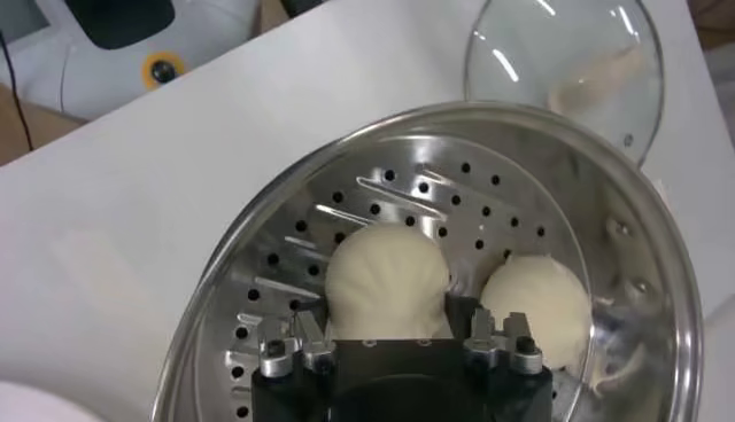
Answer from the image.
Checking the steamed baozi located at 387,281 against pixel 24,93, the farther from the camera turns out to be pixel 24,93.
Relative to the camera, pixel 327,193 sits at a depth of 22.7 cm.
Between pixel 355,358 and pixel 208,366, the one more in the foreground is pixel 355,358.
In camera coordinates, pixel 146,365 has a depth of 34.0 cm.
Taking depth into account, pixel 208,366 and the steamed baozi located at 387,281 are 10.9 cm apart.
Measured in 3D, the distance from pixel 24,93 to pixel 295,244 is 86.6 cm.
